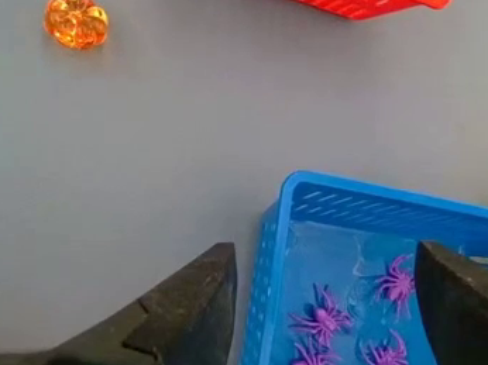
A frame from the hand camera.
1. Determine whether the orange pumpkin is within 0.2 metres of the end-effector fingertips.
yes
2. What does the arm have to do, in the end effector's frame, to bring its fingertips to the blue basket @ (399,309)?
right: 0.053 metres / down: 0.087 metres / forward: 0.111 metres
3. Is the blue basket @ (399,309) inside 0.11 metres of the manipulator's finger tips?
no
